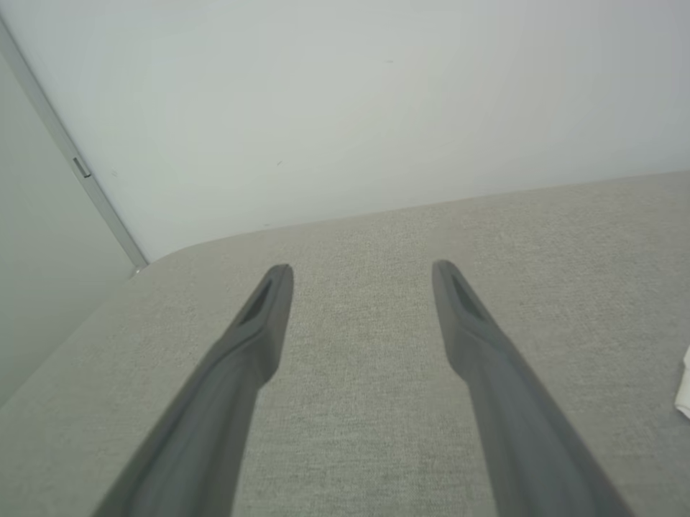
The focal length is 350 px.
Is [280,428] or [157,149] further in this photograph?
[157,149]

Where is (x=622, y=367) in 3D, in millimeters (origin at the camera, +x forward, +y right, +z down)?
(185, 158, 63)

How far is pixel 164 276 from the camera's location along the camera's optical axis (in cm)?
43.8

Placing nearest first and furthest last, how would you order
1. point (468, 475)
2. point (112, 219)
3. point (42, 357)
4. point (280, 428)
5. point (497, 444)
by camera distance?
point (497, 444) → point (468, 475) → point (280, 428) → point (42, 357) → point (112, 219)

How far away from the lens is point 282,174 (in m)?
0.615

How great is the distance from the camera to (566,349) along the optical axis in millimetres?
204

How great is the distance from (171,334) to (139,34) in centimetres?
46.9

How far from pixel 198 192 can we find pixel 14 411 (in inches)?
16.92

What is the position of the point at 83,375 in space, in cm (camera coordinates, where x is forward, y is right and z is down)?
(31.3, -22.0, 9.9)

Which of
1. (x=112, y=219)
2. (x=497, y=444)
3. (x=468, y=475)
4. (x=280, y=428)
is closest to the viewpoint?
(x=497, y=444)

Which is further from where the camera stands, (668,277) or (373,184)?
(373,184)

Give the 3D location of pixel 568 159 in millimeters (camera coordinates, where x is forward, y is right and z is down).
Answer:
(529, 361, -161)

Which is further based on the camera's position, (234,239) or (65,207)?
(65,207)

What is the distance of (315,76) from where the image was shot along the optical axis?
0.522m

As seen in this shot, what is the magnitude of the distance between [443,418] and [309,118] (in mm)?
492

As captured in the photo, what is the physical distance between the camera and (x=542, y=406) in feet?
0.194

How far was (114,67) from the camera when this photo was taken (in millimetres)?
552

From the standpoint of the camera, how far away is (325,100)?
0.538 m

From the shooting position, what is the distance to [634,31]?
42.6 centimetres

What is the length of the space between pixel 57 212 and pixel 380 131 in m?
0.536

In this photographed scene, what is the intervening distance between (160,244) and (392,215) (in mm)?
522

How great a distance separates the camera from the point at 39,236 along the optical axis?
0.567 metres

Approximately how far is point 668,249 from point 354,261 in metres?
0.266
